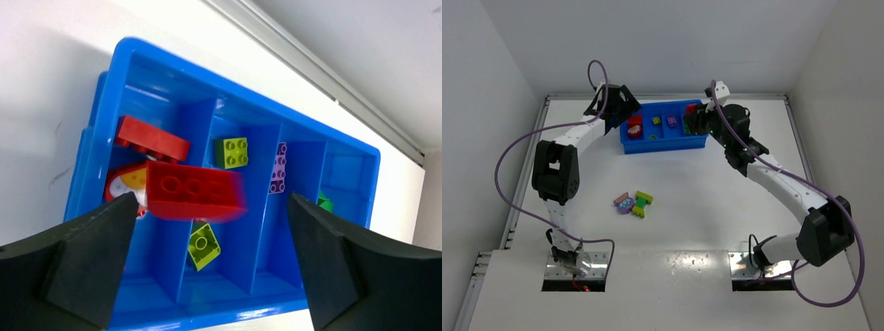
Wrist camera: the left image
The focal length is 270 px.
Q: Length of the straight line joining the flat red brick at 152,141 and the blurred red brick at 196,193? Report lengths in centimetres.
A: About 8.4 centimetres, straight-line.
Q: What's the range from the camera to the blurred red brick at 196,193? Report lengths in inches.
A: 6.7 inches, roughly.
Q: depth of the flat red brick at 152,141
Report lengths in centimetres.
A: Estimated at 23.2 centimetres.
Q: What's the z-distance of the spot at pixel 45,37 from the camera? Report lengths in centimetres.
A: It's roughly 21.7 centimetres from the lens.
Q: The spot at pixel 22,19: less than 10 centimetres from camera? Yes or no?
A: no
